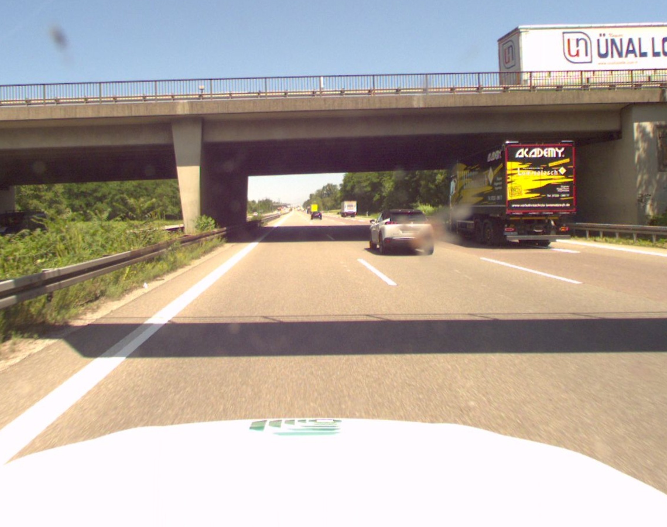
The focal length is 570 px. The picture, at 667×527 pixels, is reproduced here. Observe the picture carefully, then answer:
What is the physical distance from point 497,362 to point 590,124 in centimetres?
2612

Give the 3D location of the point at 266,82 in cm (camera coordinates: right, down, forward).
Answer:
(-313, -807, 2474)

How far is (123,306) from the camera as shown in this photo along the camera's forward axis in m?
9.03

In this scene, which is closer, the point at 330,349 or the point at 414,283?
the point at 330,349

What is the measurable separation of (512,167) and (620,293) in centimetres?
1070

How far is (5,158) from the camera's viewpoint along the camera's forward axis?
96.9 feet

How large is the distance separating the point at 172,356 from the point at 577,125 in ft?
89.0

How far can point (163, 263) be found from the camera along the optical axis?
14045mm

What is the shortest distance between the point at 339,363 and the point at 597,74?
2937 centimetres

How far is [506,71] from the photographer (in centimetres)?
2625

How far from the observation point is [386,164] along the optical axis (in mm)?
46859

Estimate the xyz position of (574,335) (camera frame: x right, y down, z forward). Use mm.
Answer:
(2820, 815, 7151)

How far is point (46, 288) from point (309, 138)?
66.6 feet

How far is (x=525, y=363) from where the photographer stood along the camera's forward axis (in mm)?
5848

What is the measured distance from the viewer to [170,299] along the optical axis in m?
9.86

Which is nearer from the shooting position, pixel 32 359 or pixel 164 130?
pixel 32 359

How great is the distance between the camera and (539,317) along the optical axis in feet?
27.2

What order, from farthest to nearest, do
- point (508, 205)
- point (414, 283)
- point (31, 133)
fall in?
1. point (31, 133)
2. point (508, 205)
3. point (414, 283)

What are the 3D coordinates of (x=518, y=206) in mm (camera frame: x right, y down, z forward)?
(6345, -2026, 20371)

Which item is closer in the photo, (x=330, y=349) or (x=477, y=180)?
(x=330, y=349)

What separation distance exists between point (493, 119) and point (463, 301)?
20413 mm

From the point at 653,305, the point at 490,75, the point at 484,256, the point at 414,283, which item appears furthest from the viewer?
the point at 490,75

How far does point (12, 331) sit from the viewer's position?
6835 mm
